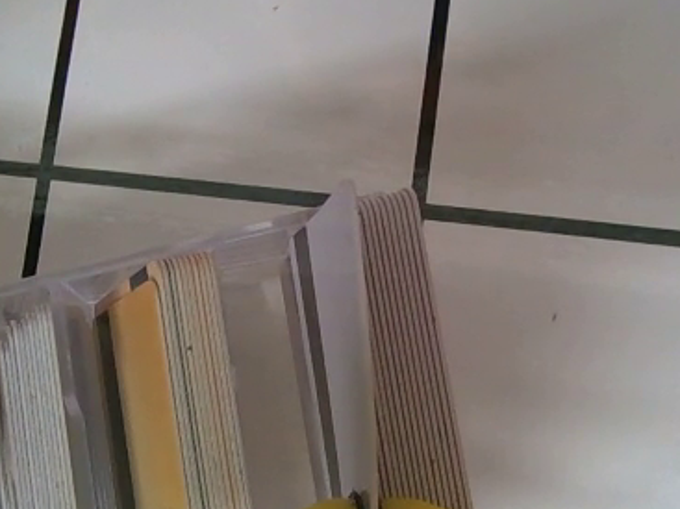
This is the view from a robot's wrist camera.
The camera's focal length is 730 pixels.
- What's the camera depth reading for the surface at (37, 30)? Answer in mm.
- 203 millimetres
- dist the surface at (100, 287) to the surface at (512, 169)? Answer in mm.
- 100 millimetres
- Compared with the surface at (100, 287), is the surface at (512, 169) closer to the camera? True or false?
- false
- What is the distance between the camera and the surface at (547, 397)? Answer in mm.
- 172 millimetres
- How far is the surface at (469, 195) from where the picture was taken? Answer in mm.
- 180 millimetres
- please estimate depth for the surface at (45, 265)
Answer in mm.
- 195 millimetres
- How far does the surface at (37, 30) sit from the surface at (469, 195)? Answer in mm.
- 125 millimetres
